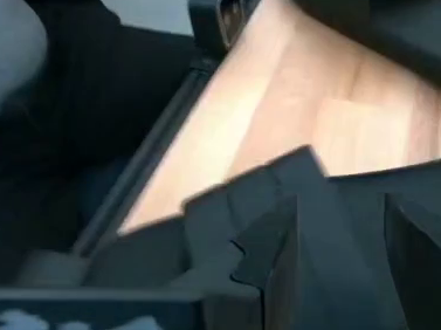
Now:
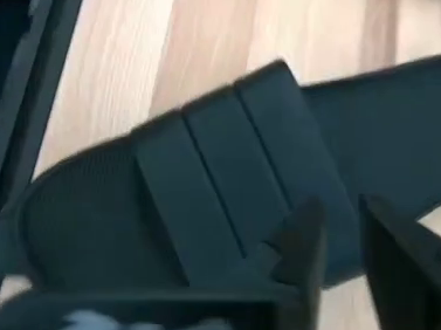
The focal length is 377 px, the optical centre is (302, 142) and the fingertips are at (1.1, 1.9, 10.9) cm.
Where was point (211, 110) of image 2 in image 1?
[246, 184]
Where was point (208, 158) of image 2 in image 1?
[240, 223]
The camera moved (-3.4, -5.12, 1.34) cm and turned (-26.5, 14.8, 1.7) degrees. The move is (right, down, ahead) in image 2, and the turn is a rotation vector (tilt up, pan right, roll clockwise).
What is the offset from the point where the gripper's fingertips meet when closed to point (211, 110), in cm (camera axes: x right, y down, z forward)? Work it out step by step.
Same point in image 1: (246, 184)
Lens distortion: small
With the camera's turn undone = (246, 184) rotated by (26.5, -14.8, -1.7) degrees = (130, 2)
Disparity in y = 2 - 110 = -108 px
Pixels from centre = 2 - 142 = -140 px
Depth = (focal length * move down - pixels from centre * move ahead) / disparity = (377 * (-5.12) - (-140) * 1.34) / (-108) = (-1930.24 - (-187.6)) / (-108) = -1742.64 / (-108) = 16.1 cm
Right of the camera = (x - centre x) * depth / focal length = (211 - 302) * 16.1 / 377 = -3.9 cm
Down from the camera = (y - centre y) * depth / focal length = (110 - 142) * 16.1 / 377 = -1.4 cm
Offset = (right, down, depth) - fingertips = (-3.9, -1.4, 16.1) - (1.1, 1.9, 10.9) = (-5.0, -3.3, 5.2) cm
Is that point where the fingertips would close? no
